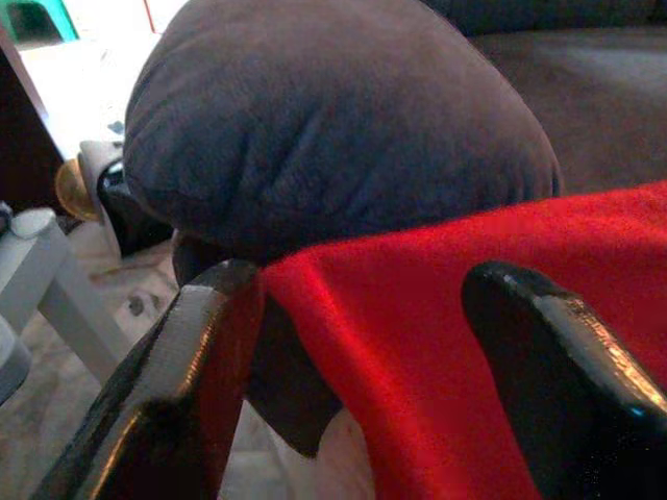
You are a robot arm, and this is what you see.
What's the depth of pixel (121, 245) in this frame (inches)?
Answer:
About 35.7in.
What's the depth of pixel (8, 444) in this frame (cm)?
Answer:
66.4cm or so.
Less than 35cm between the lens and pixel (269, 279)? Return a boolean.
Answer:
true
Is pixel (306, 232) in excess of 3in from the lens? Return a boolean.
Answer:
true
